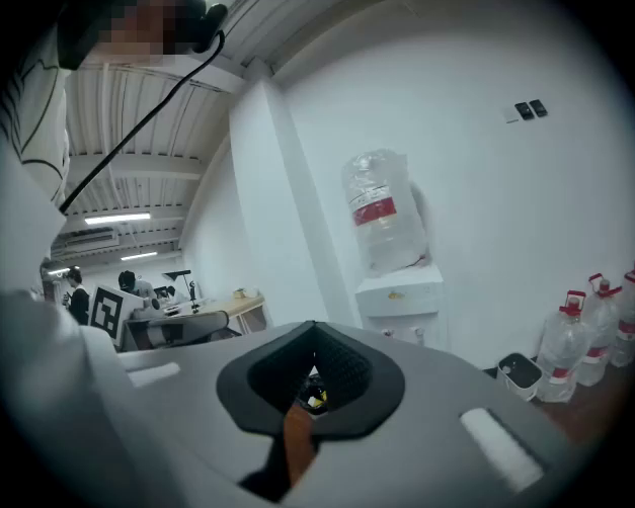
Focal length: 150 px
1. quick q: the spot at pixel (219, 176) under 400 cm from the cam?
yes
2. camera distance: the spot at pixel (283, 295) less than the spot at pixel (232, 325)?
yes
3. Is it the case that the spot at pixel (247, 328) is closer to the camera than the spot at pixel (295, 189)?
no
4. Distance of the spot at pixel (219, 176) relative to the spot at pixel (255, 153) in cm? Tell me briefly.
Straight line: 144.4 cm.
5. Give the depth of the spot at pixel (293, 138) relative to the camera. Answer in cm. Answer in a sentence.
That's 86.6 cm.
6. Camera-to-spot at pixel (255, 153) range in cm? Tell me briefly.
Looks like 87.1 cm.
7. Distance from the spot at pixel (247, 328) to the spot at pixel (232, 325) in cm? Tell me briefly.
Roughly 61.9 cm in a straight line.
